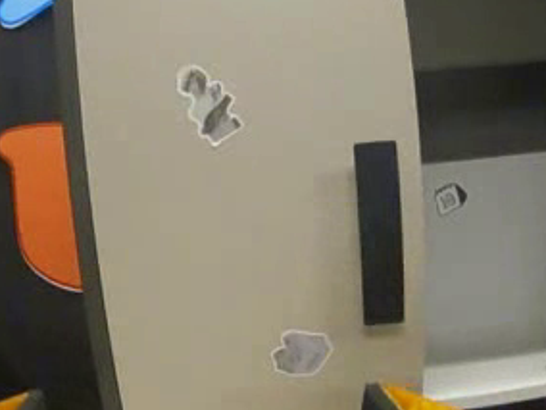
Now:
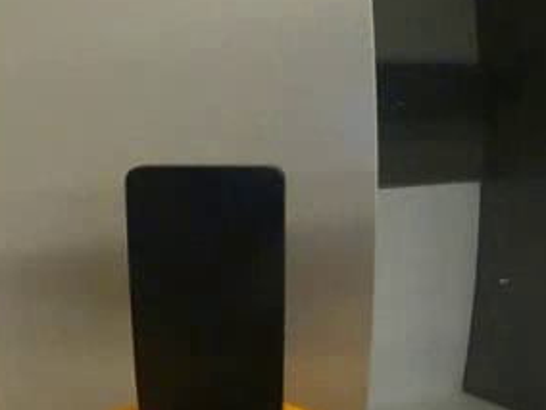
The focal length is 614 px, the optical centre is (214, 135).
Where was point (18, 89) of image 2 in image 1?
[272, 121]
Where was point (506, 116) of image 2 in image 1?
out of view
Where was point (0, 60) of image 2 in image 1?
[263, 108]
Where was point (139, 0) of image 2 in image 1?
[324, 76]
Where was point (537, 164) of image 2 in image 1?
out of view
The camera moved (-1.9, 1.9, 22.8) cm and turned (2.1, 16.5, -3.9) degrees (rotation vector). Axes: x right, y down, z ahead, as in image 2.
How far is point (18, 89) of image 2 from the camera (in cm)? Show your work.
In image 1: (272, 121)
Lens distortion: too large to triangulate
Depth ≈ 18.7 cm
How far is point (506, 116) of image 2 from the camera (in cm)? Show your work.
In image 1: out of view, so can't triangulate
Depth ≈ 47.2 cm
